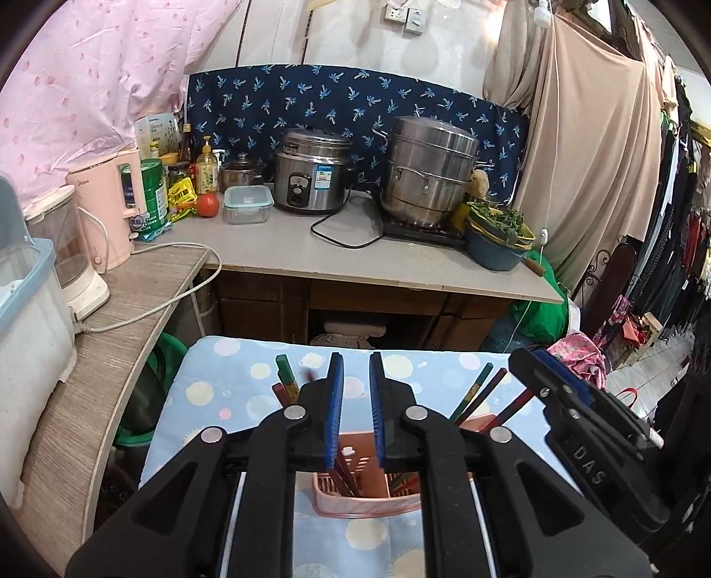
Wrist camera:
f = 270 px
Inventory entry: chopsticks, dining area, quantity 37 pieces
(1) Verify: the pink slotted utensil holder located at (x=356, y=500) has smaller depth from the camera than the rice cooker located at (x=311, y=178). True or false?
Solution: true
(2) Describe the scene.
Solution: A black robotic gripper reaches over a table with a pale blue, dotted cloth, where chopsticks stand in a pink holder. Behind it, a kitchen counter holds cooking pots, bottles and containers in front of a dark blue patterned cloth. Clothes hang on the right side of the room.
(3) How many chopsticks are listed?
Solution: 37 pieces
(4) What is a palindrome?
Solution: A palindrome is a word or phrase that reads the same forwards and backwards.
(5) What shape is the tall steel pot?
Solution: Cylindrical, with a domed lid
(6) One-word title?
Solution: Kitchen
